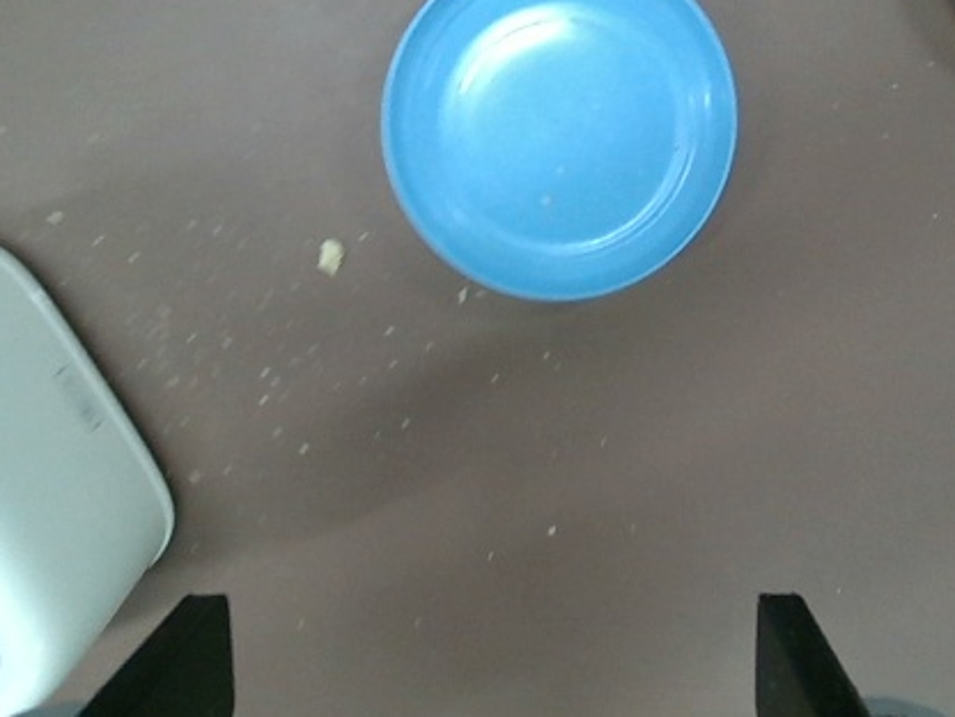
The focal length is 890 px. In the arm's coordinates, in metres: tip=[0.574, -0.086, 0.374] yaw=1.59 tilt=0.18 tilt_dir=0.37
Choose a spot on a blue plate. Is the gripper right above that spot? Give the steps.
Blue plate: at (558, 95)
Going straight down, the gripper lands at: (497, 224)
Error right in the picture ≈ 0.037 m
Error up in the picture ≈ 0.073 m
Picture right, in the arm's axes = (cos(yaw), sin(yaw)) = (cos(1.59), sin(1.59)) = (-0.019, 1.000)
Picture up, in the arm's axes = (-sin(yaw), cos(yaw)) = (-1.000, -0.019)
Move = error right × picture right + error up × picture up = 0.037 × (-0.019, 1.000) + 0.073 × (-1.000, -0.019) = (-0.074, 0.036) m
Target = tip + move = (0.574, -0.086) + (-0.074, 0.036) = (0.500, -0.050) m
Length of the move = √((-0.074)² + 0.036²) = 0.082 m
Lined up (within 0.02 m)? 0.082 ≥ 0.02, so no
